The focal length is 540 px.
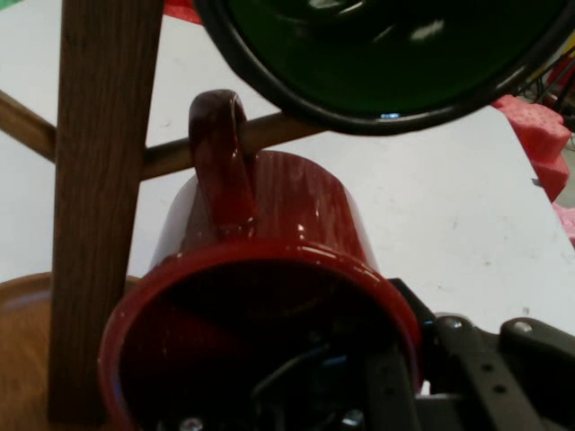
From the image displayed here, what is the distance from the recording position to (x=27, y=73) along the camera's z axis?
1.614ft

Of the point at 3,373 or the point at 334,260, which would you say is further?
the point at 3,373

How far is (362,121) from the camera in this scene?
119mm

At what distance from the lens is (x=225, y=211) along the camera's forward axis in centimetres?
13.4

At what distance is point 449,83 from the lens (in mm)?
124

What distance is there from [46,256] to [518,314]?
310 millimetres

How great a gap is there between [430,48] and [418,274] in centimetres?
27.6

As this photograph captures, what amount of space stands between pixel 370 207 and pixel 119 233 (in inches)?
11.95

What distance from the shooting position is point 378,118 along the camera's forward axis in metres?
0.120

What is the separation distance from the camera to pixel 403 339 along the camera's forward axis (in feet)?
0.458

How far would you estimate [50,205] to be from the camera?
1.171ft

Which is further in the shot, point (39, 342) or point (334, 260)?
point (39, 342)

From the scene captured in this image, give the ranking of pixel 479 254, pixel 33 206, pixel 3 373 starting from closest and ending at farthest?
pixel 3 373 → pixel 33 206 → pixel 479 254

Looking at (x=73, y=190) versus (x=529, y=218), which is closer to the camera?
(x=73, y=190)

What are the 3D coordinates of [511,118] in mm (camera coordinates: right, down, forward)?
(337, -146, 826)

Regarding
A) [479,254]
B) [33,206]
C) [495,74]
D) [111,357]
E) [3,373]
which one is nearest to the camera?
[495,74]

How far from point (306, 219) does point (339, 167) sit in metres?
0.356

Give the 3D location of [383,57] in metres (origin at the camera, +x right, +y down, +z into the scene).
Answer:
(0.024, -0.039, 0.137)

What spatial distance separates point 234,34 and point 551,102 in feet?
8.239

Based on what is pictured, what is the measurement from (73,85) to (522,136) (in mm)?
799

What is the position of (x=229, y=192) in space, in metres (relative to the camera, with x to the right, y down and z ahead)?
(-0.014, -0.006, 0.134)

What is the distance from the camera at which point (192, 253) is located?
129 mm

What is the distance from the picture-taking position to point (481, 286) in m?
0.396
